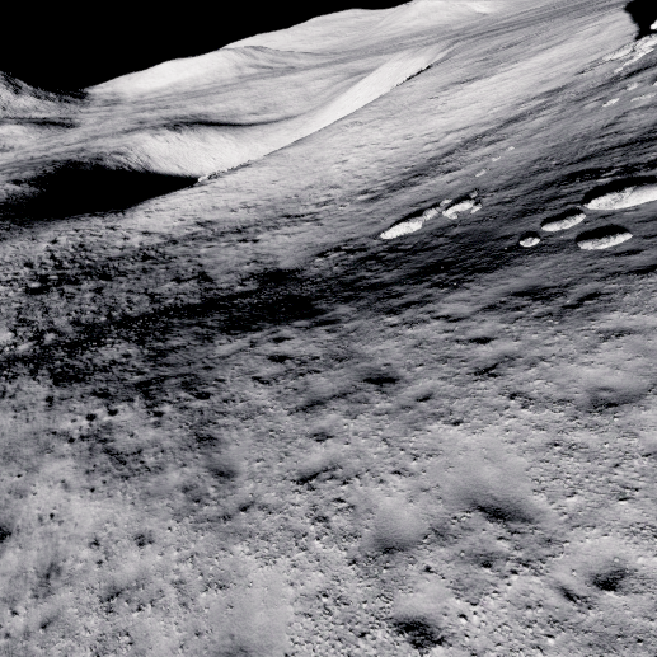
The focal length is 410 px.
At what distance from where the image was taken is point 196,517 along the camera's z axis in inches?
329

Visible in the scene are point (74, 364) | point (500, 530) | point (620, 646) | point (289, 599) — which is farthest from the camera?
point (74, 364)

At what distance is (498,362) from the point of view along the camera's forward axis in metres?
8.32

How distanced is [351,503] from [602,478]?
3.83 meters

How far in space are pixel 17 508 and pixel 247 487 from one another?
7.44 metres

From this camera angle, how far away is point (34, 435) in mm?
14285

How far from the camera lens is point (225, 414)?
11.2 metres

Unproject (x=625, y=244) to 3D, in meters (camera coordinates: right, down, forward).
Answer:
(7.26, -2.06, 9.88)

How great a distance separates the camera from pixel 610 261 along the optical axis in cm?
954

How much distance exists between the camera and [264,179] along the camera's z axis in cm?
4303

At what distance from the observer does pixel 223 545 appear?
754cm

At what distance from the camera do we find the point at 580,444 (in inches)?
244

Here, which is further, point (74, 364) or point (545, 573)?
point (74, 364)

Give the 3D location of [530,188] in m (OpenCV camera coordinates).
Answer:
(8.19, -5.68, 16.39)

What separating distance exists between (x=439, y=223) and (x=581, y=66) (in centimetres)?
2264

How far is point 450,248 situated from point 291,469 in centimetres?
988

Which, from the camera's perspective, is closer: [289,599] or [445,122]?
[289,599]

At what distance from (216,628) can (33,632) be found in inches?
162

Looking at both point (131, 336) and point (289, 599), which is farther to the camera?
point (131, 336)

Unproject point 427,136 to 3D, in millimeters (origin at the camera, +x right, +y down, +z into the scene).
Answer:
(8401, -16300, 34213)

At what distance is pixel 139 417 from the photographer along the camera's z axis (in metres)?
12.9

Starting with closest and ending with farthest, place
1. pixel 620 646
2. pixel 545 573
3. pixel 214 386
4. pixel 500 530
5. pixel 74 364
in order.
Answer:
pixel 620 646 < pixel 545 573 < pixel 500 530 < pixel 214 386 < pixel 74 364

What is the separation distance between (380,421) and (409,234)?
11785mm
